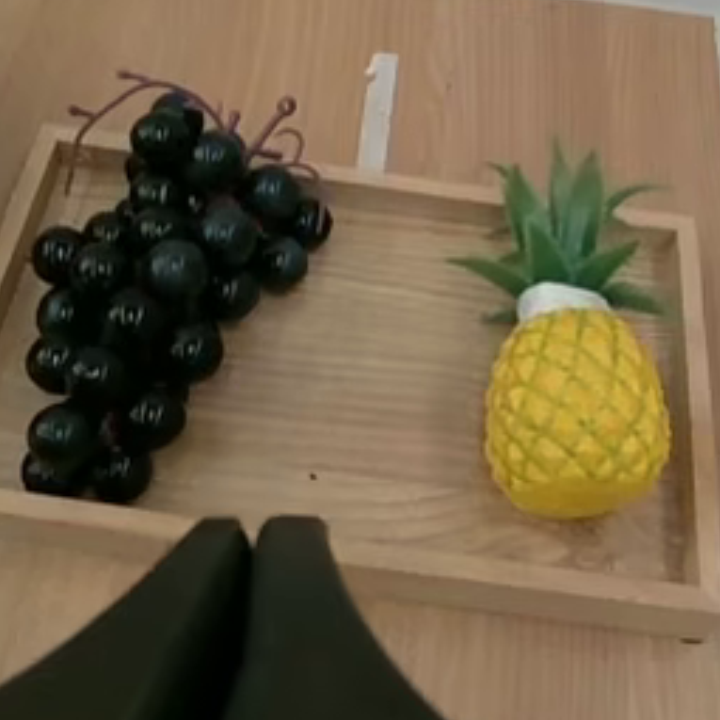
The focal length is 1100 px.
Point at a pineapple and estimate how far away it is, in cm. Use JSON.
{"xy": [574, 413], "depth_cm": 33.1}
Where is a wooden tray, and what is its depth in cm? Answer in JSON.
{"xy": [340, 413], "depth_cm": 38.7}
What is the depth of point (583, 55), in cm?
51.7
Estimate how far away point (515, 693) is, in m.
0.34
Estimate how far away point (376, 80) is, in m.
0.50
